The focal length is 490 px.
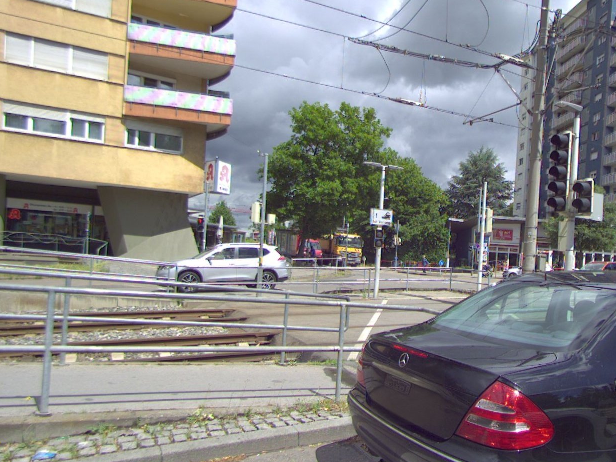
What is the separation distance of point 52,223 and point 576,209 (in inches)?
1040

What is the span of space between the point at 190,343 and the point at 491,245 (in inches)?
2171

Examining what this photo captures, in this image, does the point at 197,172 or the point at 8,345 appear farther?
the point at 197,172

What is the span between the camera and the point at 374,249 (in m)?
70.5

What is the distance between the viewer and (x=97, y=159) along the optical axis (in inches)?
962

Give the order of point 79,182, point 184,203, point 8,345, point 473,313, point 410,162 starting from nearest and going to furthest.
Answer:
point 473,313 < point 8,345 < point 79,182 < point 184,203 < point 410,162

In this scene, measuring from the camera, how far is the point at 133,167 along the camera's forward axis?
24868 mm

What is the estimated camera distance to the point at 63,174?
24.1m

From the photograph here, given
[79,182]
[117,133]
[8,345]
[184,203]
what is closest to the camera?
[8,345]

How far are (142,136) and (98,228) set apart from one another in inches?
238

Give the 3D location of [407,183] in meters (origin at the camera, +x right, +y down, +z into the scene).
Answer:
(13.08, -6.02, 63.75)

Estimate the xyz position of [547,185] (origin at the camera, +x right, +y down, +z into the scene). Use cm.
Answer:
(429, -80, 839)

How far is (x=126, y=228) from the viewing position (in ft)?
85.1

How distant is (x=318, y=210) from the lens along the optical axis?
30.7 m

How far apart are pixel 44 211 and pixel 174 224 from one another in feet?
22.1

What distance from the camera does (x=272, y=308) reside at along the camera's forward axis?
1186 centimetres

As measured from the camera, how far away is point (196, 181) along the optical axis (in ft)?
84.5

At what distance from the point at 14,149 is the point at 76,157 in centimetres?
230

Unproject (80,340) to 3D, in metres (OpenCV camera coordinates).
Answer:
(-3.43, 1.63, 8.02)

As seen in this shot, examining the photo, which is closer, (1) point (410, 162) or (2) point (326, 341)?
(2) point (326, 341)

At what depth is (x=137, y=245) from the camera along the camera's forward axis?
2594 centimetres

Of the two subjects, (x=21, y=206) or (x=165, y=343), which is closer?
(x=165, y=343)

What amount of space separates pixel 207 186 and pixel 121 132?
4.45 m
